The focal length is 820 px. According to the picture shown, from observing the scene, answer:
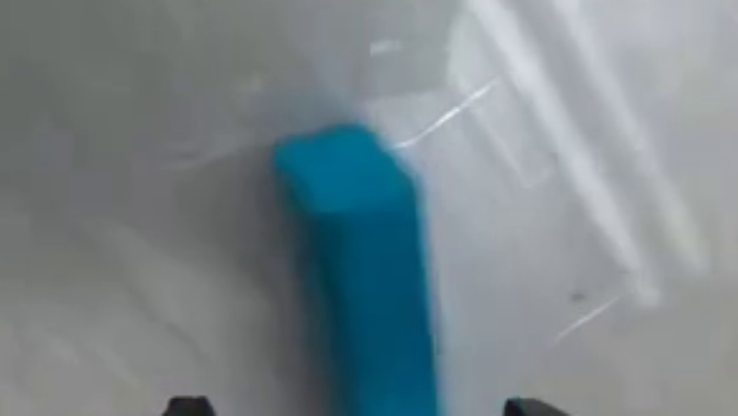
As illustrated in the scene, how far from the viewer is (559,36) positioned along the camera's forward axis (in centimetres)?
13.4

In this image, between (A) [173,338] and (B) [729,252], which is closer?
(A) [173,338]

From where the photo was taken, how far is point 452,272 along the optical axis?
0.147 metres

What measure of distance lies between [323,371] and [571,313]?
4.8 cm

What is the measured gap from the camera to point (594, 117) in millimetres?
142

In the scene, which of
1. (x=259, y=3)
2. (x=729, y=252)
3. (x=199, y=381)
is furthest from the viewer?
(x=729, y=252)

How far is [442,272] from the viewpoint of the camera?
14.6cm

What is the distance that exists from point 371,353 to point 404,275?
13 millimetres

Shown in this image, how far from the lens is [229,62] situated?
119 millimetres

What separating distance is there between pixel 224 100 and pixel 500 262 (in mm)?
58

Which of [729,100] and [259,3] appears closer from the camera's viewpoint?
[259,3]

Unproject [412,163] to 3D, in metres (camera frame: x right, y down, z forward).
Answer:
(0.006, -0.007, 0.135)

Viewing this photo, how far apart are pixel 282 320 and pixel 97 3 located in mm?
59

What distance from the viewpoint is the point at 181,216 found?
4.97 inches

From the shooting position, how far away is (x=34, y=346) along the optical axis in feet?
0.419

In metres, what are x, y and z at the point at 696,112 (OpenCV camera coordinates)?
(0.054, -0.015, 0.147)

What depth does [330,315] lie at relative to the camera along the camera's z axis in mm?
116

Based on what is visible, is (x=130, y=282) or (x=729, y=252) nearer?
(x=130, y=282)

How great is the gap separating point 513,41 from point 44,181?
0.073m

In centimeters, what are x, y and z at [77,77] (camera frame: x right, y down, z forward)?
(-4.0, -1.8, 11.3)

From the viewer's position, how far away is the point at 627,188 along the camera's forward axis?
150 mm

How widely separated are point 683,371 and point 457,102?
8.2 centimetres

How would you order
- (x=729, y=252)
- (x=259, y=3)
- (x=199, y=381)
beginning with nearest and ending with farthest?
(x=259, y=3), (x=199, y=381), (x=729, y=252)
